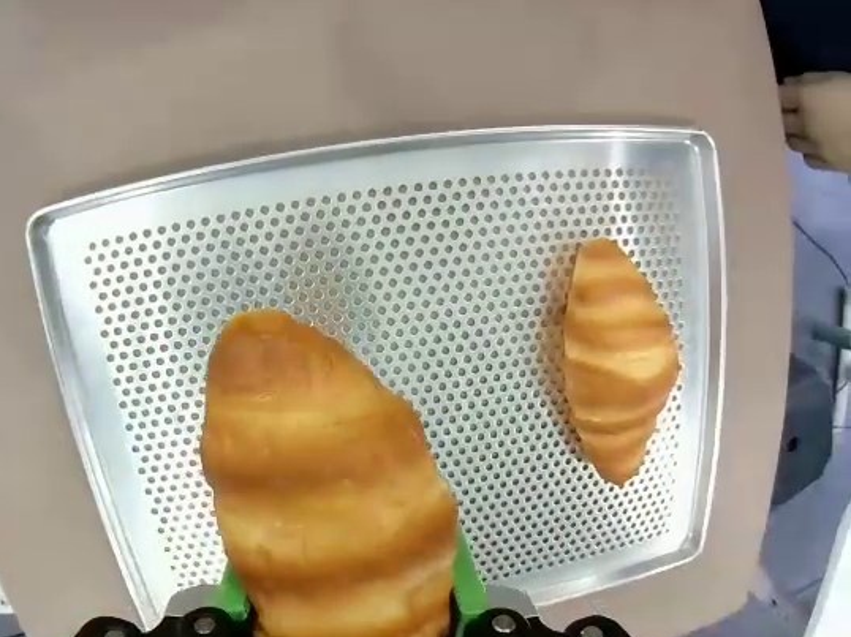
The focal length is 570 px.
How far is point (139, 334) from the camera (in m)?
0.302
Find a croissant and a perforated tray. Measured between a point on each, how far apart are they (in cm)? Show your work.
Croissant: pixel (336, 508), depth ≈ 10.0 cm
Perforated tray: pixel (427, 247), depth ≈ 29.9 cm
Gap in the image plane ≈ 10.7 cm
Depth gap = 29.9 - 10.0 = 19.9 cm
Straight-line distance = √(gap in the image plane² + depth gap²) = √(10.7² + 19.9²) = 22.6 cm
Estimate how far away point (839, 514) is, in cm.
149.4
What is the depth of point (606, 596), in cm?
38.1
